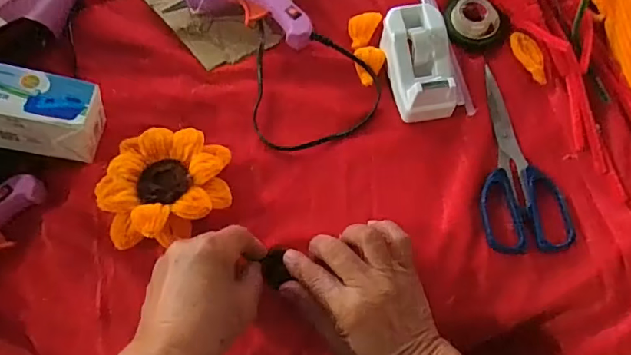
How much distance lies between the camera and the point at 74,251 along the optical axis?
39.9 centimetres

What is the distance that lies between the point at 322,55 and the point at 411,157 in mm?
128

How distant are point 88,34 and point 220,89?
0.142m

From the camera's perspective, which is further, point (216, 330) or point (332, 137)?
point (332, 137)

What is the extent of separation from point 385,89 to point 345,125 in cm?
5.2

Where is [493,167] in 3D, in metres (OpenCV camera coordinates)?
(0.155, -0.008, 0.428)

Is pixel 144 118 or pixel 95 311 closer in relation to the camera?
pixel 95 311

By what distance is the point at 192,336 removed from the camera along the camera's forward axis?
0.957 ft

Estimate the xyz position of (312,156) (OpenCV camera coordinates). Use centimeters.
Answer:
(-0.3, -1.9, 43.7)

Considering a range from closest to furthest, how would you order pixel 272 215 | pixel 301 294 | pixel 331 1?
1. pixel 301 294
2. pixel 272 215
3. pixel 331 1

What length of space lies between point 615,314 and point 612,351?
0.096ft

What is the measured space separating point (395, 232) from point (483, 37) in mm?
222

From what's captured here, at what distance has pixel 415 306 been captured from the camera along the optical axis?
363 millimetres

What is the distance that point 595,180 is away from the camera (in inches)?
16.68

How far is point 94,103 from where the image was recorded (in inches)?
15.66

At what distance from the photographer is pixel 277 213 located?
1.367 ft

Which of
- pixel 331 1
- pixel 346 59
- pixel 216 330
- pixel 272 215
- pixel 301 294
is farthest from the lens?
pixel 331 1

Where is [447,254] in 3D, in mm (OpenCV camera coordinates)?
(109, 64, 405)

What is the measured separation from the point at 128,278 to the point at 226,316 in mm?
128

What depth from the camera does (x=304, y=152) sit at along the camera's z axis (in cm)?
43.8

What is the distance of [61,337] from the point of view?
38.4cm

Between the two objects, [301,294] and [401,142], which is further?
[401,142]

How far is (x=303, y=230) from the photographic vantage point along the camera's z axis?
0.412 meters
